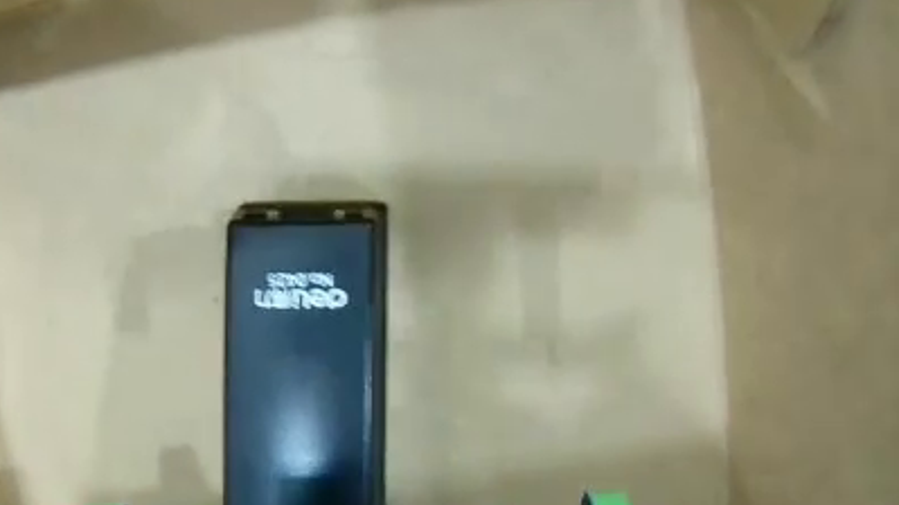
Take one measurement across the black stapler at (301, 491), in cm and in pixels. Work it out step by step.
Real size ≈ 2.7 cm
Edge pixels: (225, 491), (385, 493)
Size in the image = sqrt((385 - 225)^2 + (493 - 491)^2) = 160 px
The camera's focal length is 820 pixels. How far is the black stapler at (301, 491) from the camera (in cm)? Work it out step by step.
Distance = focal length * real size / size in the image = 820 * 2.7 / 160 = 13.8 cm
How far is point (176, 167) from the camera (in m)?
0.180
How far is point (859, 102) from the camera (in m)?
0.112
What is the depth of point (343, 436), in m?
0.133
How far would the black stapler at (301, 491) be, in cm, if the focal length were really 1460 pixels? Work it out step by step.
Distance = focal length * real size / size in the image = 1460 * 2.7 / 160 = 24.6 cm
